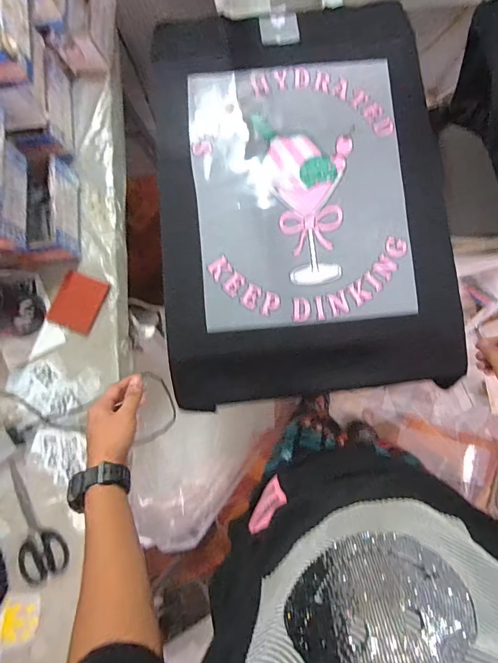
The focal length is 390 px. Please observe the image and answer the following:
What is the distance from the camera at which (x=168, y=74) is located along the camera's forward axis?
1.973 feet

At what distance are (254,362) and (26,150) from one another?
0.513m

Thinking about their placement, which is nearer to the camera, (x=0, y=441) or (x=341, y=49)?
(x=341, y=49)

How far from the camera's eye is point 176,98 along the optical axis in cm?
58.9

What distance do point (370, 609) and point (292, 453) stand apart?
346 mm

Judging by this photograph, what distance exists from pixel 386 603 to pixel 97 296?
61.3cm

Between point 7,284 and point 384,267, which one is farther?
point 7,284

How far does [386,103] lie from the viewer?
542mm

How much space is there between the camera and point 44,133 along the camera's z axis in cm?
69.2

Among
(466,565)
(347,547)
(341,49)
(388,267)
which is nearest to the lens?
(466,565)

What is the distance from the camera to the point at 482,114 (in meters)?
0.596

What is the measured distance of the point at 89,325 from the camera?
2.330 feet

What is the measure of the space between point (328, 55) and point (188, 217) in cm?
33.9

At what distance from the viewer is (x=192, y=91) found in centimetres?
59.2

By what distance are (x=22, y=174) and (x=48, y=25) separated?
0.880 feet

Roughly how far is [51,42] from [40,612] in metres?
0.911

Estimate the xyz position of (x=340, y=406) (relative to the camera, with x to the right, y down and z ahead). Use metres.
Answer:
(0.331, 0.253, 1.332)

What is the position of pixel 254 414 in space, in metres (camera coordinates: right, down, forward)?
(0.027, 0.188, 0.930)

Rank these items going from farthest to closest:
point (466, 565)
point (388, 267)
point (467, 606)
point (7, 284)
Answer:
point (7, 284), point (388, 267), point (466, 565), point (467, 606)

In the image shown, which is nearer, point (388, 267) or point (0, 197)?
point (388, 267)

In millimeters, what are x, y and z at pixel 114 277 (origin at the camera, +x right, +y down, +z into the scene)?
(-220, -97, 724)

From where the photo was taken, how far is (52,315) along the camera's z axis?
2.402ft

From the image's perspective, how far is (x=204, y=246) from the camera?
55.9 cm
